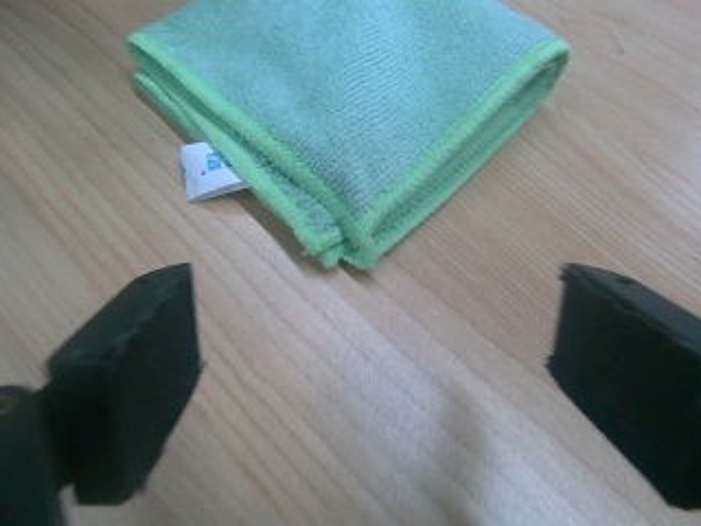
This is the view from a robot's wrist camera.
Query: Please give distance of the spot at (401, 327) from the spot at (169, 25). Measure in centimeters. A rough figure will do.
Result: 14 centimeters
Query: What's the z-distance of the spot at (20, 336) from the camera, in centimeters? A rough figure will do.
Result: 14 centimeters
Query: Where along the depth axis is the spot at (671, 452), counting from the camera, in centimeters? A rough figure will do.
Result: 7 centimeters
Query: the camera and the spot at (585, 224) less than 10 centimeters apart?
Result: No
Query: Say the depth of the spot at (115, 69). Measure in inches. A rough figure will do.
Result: 8 inches
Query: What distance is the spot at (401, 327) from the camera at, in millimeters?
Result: 146 millimeters
